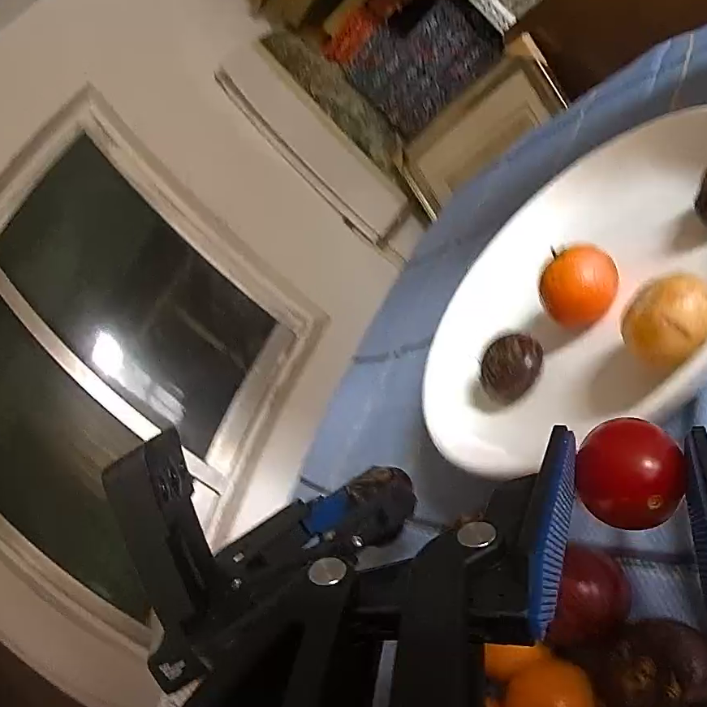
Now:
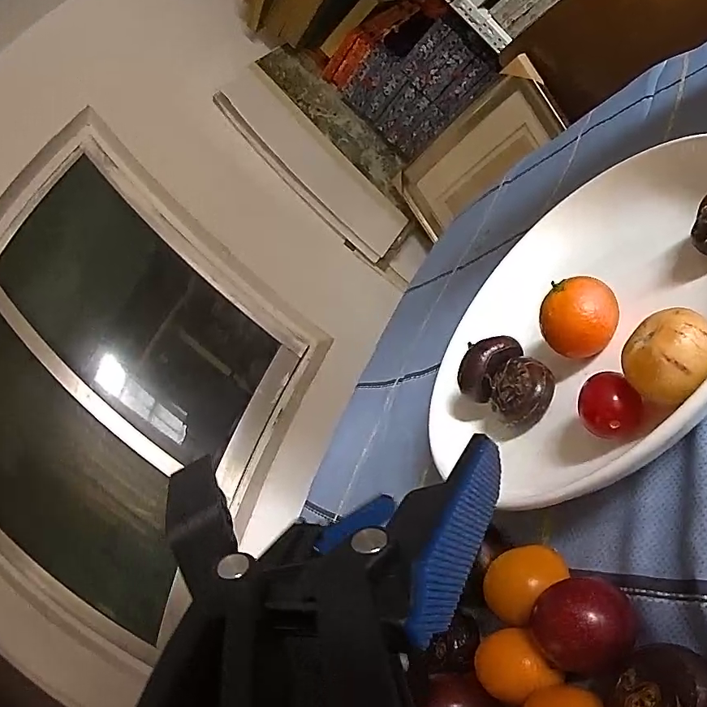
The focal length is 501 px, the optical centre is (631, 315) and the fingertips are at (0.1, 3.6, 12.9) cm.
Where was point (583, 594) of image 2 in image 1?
[575, 565]
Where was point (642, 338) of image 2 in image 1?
[643, 304]
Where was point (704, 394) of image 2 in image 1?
[703, 361]
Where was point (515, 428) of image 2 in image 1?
[502, 399]
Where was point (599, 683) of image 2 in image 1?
[590, 657]
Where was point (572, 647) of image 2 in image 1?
[563, 619]
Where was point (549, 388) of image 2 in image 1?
[539, 360]
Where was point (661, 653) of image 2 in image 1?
[656, 627]
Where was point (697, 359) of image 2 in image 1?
[699, 324]
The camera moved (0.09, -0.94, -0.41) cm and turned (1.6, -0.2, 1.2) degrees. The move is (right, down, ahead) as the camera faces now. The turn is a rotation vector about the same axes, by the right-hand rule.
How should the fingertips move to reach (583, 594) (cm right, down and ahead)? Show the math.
Same point in image 1: (575, 565)
Lens distortion: too large to triangulate
Estimated depth ~ 15.4 cm
Right of the camera ~ -1.7 cm
Down from the camera ~ 9.7 cm
Offset = (right, down, depth) - fingertips = (-1.7, 9.7, 15.4) - (0.1, 3.6, 12.9) = (-1.8, 6.1, 2.5) cm
Between the fingers? no
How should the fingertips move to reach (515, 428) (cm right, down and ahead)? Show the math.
Same point in image 1: (502, 399)
Lens distortion: too large to triangulate
Estimated depth ~ 28.0 cm
Right of the camera ~ -6.7 cm
Down from the camera ~ 6.5 cm
Offset = (right, down, depth) - fingertips = (-6.7, 6.5, 28.0) - (0.1, 3.6, 12.9) = (-6.8, 2.9, 15.1) cm
Between the fingers? no
